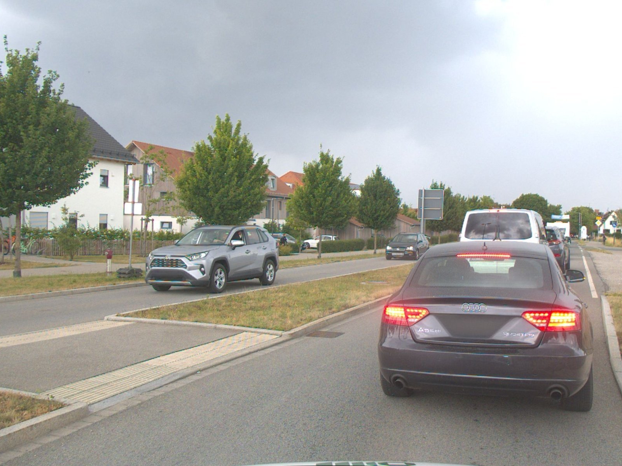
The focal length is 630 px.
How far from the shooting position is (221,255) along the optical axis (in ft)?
51.2

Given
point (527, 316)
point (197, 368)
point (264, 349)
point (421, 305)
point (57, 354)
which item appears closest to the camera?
point (527, 316)

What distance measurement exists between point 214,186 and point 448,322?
989 inches

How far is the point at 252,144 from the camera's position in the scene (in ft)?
98.6

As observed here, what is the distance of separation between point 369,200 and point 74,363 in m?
45.1

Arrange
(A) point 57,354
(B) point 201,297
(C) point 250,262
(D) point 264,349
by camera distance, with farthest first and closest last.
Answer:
(C) point 250,262, (B) point 201,297, (D) point 264,349, (A) point 57,354

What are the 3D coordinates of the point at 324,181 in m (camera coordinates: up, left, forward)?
(3.19, -0.85, 40.59)

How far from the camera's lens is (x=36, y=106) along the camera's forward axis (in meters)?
19.5

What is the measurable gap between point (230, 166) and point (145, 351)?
2178cm

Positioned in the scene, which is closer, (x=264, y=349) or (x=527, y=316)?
(x=527, y=316)

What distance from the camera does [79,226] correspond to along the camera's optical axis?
4134 cm

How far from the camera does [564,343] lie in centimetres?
456

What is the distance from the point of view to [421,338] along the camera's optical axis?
4922 millimetres

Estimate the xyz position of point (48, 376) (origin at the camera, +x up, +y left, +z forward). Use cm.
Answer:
(-140, 268, 652)

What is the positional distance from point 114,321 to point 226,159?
20.3 meters

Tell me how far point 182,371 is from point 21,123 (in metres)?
14.7

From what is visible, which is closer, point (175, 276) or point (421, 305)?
point (421, 305)

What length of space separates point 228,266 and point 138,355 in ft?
27.3

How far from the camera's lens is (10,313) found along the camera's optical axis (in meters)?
11.9

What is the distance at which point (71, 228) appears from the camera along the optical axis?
33.4m

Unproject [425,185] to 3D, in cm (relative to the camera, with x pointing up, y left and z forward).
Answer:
(543, -1383, 7498)

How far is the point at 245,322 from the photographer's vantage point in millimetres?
9720

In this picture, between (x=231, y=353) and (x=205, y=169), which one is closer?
(x=231, y=353)
